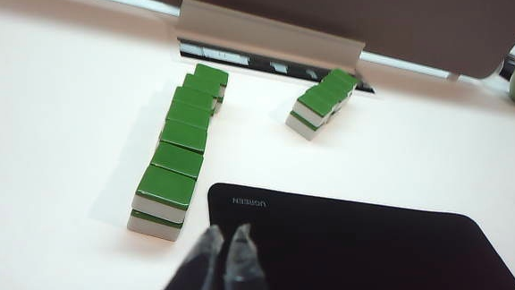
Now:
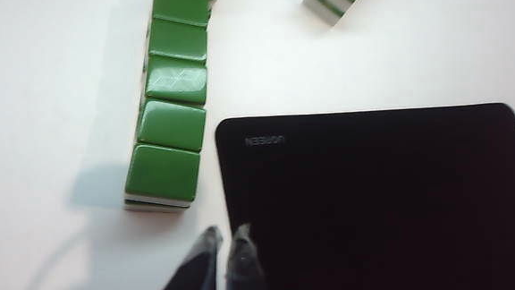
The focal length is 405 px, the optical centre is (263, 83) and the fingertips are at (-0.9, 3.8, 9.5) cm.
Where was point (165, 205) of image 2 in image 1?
[164, 220]
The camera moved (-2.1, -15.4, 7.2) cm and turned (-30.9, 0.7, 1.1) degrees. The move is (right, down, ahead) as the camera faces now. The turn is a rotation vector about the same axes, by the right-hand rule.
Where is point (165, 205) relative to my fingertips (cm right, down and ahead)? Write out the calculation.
In image 1: (164, 220)
Lens distortion: small
Without the rotation = (164, 220) rotated by (30.9, -0.7, -1.1) degrees = (162, -3)
Parallax in y = -3 - 205 = -208 px
Pixels from centre = -3 - 83 = -86 px
Depth = (focal length * move down - pixels from centre * move ahead) / parallax = (405 * (-15.4) - (-86) * 7.2) / (-208) = (-6237 - (-619.2)) / (-208) = -5617.8 / (-208) = 27.0 cm
Right of the camera = (x - centre x) * depth / focal length = (165 - 263) * 27.0 / 405 = -6.5 cm
Down from the camera = (y - centre y) * depth / focal length = (205 - 83) * 27.0 / 405 = 8.1 cm
From the fingertips = (right, down, depth) - fingertips = (-6.5, 8.1, 27.0) - (-0.9, 3.8, 9.5) = (-5.6, 4.3, 17.5) cm
Would closing now pinch that exact spot? no
